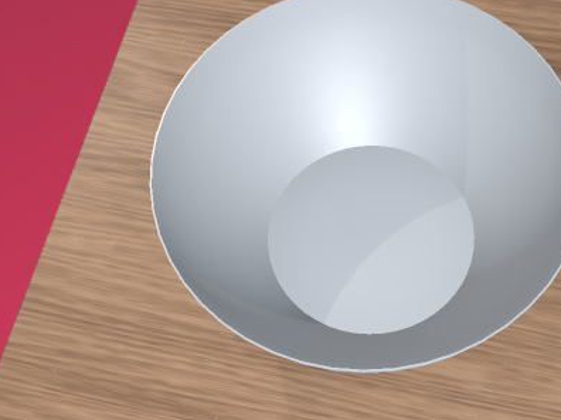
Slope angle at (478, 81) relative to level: 64°
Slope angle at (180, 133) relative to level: 71°
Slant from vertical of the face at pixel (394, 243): 90°
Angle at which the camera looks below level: 63°
